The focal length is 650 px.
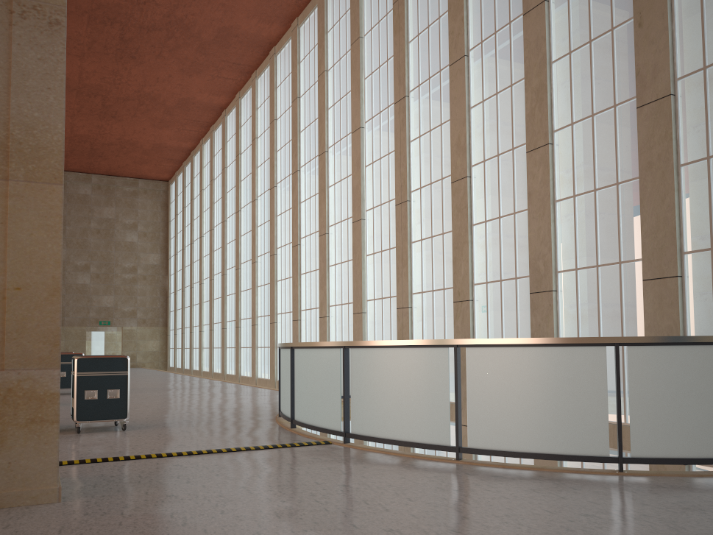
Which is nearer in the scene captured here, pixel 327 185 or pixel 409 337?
pixel 409 337

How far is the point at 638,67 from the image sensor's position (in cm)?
1345

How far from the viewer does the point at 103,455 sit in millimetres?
10042

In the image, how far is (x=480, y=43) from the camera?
1854 centimetres

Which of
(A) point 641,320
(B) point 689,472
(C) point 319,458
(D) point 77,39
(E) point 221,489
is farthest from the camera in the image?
(D) point 77,39

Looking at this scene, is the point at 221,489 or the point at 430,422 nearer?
the point at 221,489

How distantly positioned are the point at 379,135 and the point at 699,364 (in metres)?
17.0

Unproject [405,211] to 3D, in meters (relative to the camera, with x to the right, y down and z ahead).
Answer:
(1.62, -1.83, 21.58)

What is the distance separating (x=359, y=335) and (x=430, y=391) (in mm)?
14610

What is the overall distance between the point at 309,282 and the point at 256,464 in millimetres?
20294

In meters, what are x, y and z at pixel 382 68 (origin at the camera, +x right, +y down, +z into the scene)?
(0.95, -7.13, 23.85)

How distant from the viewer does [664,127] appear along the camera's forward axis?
12.8 m

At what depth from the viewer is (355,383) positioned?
1087cm

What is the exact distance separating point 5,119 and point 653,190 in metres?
11.2

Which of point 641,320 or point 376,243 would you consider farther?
point 376,243

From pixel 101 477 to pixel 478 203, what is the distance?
12824mm

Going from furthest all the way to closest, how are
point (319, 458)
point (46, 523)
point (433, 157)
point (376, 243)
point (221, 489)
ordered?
1. point (376, 243)
2. point (433, 157)
3. point (319, 458)
4. point (221, 489)
5. point (46, 523)

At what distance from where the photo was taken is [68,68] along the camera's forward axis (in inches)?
1462

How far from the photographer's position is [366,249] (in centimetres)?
2430

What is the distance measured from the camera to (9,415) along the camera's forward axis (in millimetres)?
6888

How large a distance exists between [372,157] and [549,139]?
9.44m

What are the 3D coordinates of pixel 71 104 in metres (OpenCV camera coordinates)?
(-18.25, -10.39, 42.47)

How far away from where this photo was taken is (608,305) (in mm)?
13897
